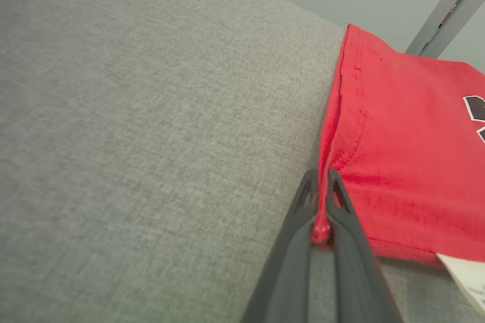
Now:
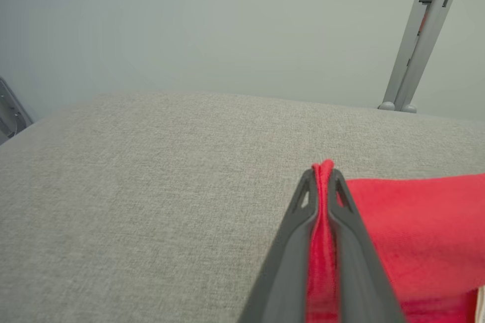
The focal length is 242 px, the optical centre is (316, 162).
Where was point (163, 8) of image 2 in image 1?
out of view
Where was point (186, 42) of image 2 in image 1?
out of view
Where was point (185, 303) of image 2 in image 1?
[134, 112]
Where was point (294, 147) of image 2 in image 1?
[302, 37]
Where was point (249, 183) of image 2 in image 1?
[243, 43]
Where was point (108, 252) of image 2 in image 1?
[61, 42]
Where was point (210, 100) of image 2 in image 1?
out of view
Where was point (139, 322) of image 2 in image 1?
[72, 110]
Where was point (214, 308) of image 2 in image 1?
[167, 127]
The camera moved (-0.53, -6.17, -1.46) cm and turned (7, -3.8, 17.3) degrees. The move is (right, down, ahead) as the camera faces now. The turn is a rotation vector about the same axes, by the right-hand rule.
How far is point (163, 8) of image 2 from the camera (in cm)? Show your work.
Match in image 1: out of view, so can't triangulate
Depth by eye: about 46.4 cm
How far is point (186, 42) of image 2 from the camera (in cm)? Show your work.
Match in image 1: out of view, so can't triangulate
Depth by eye: about 50.8 cm
